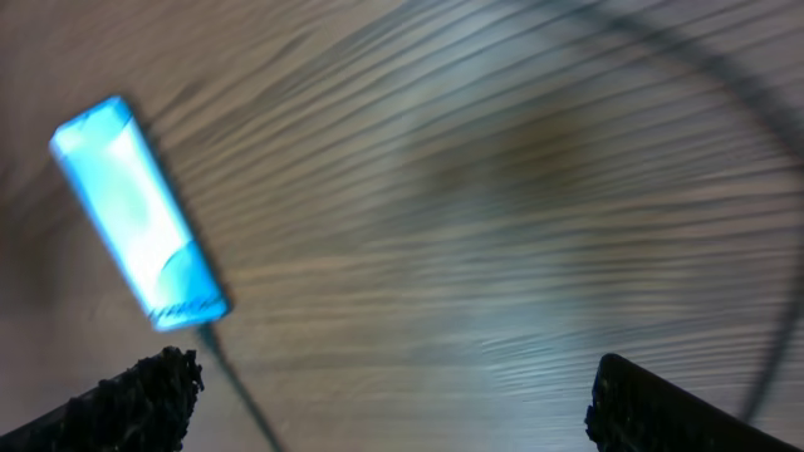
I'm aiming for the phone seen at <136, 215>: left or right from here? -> left
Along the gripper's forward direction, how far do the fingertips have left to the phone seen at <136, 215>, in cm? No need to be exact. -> 18 cm
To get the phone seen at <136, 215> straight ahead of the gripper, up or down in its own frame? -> down
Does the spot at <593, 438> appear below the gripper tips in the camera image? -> yes
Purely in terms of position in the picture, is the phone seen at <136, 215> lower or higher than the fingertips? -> higher
